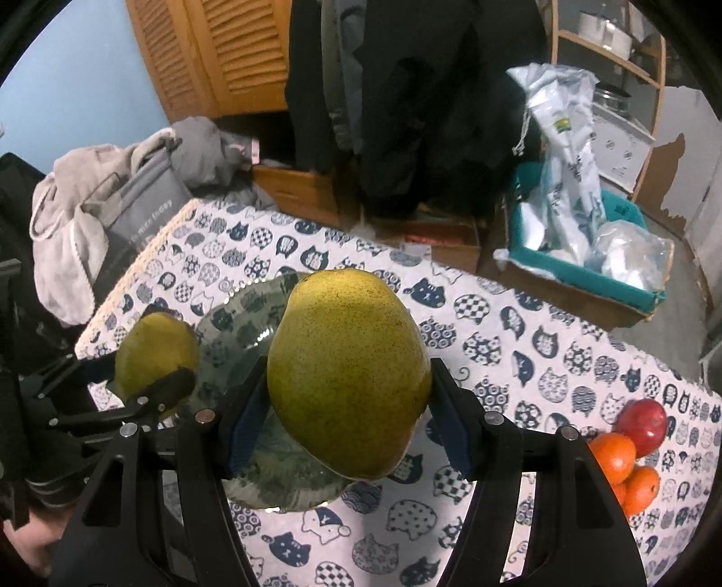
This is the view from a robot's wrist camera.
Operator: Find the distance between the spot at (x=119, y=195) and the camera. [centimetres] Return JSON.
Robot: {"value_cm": 37.7}
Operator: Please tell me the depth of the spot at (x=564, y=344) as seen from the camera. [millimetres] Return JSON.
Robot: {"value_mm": 239}
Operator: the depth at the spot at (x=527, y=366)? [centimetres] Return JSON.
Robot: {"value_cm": 23.9}
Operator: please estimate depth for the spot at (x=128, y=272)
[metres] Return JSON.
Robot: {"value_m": 0.400}
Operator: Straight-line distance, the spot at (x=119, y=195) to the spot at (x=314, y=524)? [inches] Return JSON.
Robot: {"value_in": 23.8}
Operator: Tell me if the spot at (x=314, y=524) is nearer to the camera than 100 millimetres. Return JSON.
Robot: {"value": false}
